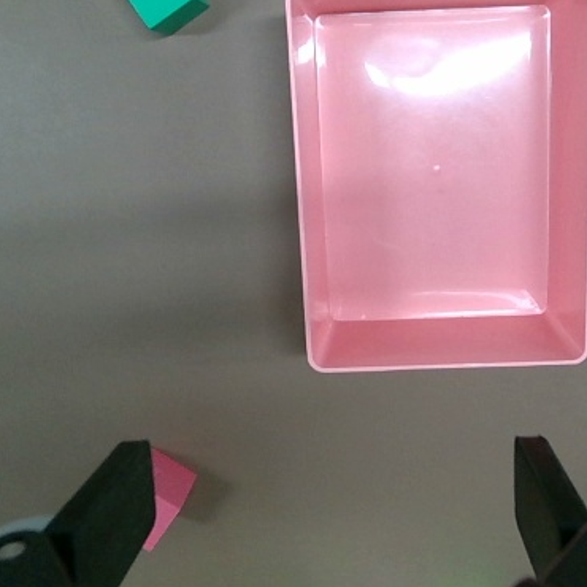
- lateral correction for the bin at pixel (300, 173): Left 4.6 cm
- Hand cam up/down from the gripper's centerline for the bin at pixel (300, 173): Up
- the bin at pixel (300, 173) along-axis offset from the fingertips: 34.4 cm
